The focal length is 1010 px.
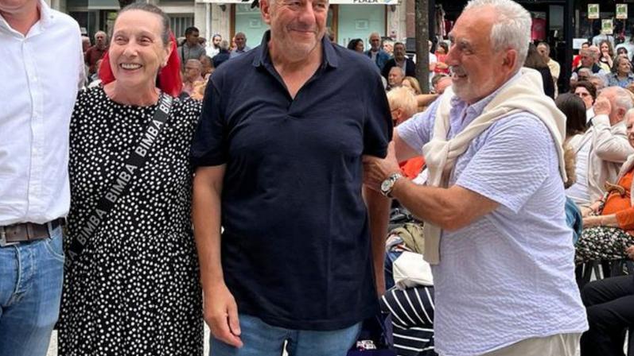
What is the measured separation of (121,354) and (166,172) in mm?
580

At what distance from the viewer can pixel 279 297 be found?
119 inches

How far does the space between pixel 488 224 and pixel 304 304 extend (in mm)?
597

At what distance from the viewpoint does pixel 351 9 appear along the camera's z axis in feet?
90.2

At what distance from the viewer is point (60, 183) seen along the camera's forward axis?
2956 millimetres

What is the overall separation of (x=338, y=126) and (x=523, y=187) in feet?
1.85

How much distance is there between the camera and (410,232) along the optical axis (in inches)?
180

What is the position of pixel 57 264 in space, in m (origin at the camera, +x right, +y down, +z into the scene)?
(-0.77, 0.26, 2.99)

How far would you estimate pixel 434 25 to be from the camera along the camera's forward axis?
26049 millimetres

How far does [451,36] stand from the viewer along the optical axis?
10.2 ft

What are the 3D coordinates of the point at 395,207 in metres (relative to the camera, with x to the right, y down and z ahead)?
(0.43, 0.16, 5.52)

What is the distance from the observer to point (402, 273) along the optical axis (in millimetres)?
4235

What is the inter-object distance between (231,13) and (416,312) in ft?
81.5

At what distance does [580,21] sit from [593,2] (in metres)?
0.64

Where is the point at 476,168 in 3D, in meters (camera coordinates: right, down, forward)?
(0.46, -0.03, 2.95)

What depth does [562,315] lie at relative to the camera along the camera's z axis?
3.04 metres

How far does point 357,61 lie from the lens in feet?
10.3

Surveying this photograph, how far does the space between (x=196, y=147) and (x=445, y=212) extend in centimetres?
77
